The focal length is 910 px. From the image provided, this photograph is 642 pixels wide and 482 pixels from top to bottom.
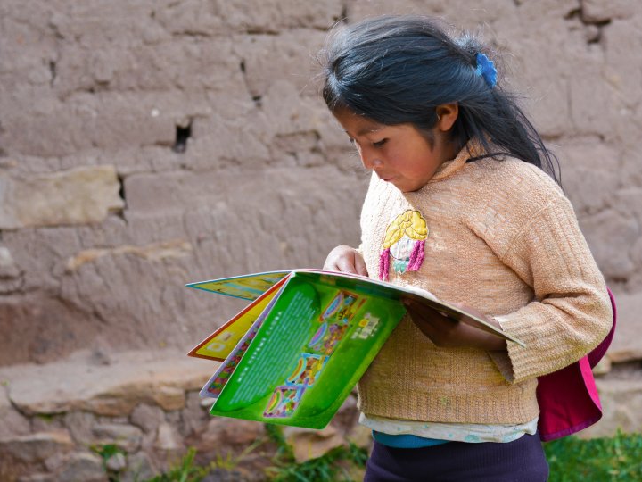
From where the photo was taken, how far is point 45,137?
3.22 m

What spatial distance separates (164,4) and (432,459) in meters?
2.10

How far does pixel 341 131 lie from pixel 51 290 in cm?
121

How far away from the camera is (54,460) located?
123 inches

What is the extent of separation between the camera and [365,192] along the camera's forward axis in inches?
137

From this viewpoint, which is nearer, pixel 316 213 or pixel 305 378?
pixel 305 378

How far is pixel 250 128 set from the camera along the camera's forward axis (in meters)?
3.36

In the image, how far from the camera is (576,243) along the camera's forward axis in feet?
5.49

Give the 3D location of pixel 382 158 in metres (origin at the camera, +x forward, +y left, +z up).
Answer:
(1.73, -0.12, 0.16)

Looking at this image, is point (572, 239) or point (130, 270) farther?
point (130, 270)

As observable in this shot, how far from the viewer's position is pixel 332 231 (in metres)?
3.43

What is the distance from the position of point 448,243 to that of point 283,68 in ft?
5.93

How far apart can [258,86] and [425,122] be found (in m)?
1.73

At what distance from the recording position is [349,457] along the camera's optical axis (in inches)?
131

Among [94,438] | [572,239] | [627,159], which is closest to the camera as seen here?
[572,239]

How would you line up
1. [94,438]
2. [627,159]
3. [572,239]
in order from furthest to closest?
[627,159]
[94,438]
[572,239]

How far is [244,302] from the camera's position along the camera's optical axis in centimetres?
328

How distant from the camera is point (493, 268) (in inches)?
68.8

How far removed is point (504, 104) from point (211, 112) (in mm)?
1699

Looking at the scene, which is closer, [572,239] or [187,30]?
[572,239]

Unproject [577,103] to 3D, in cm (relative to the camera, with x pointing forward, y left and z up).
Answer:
(369, -104, 56)

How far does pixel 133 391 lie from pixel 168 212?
0.65m

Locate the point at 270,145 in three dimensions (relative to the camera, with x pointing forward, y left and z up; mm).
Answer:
(3386, 188, 355)
